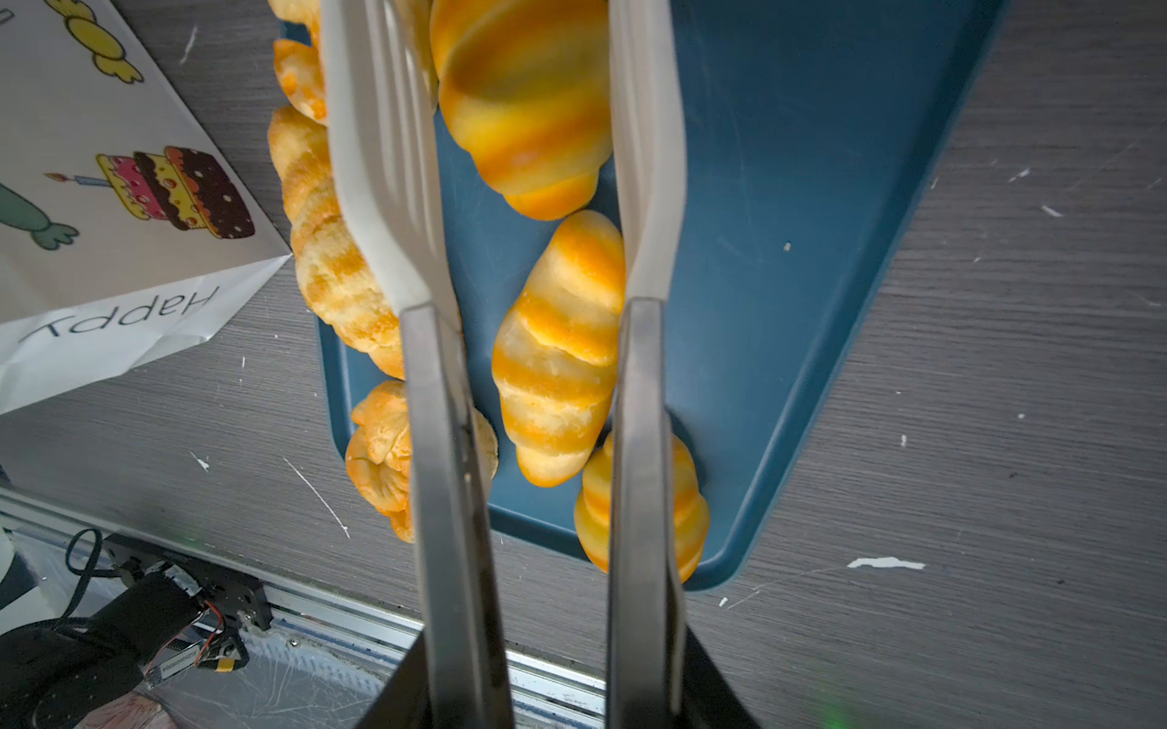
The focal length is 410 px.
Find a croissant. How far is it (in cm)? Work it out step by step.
Location: (553, 366)
Opposite edges: (543, 486), (568, 217)
Size in the image = sqrt((568 - 543)^2 + (486 - 217)^2) = 270 px
True size: about 12.4 cm
Depth = focal length * true size / size in the image = 410 * 12.4 / 270 = 18.8 cm
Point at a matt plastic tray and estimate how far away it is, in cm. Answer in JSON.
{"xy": [824, 89], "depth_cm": 15.0}
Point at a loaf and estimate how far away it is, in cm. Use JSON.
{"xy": [338, 284], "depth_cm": 18.0}
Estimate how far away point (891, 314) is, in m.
0.176
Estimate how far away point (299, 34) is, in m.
0.185
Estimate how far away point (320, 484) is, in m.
0.318
